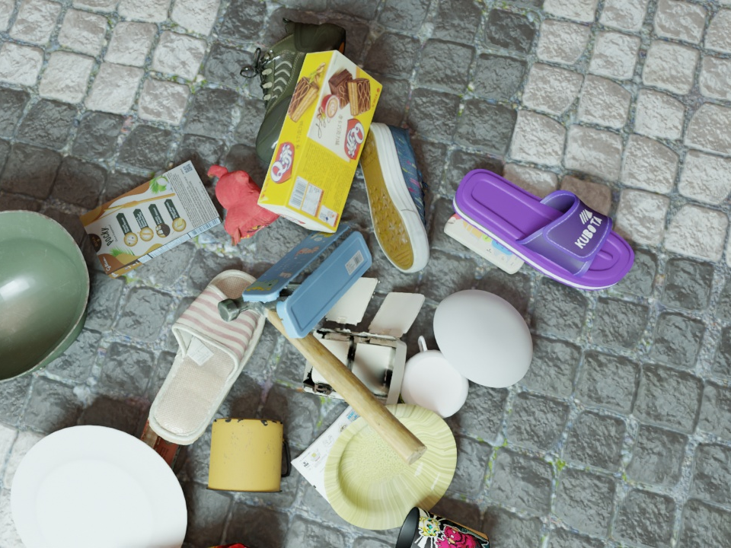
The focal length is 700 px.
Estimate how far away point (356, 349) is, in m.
0.940
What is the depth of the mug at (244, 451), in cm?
94.6
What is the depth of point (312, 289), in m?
0.933
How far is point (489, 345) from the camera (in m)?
0.928
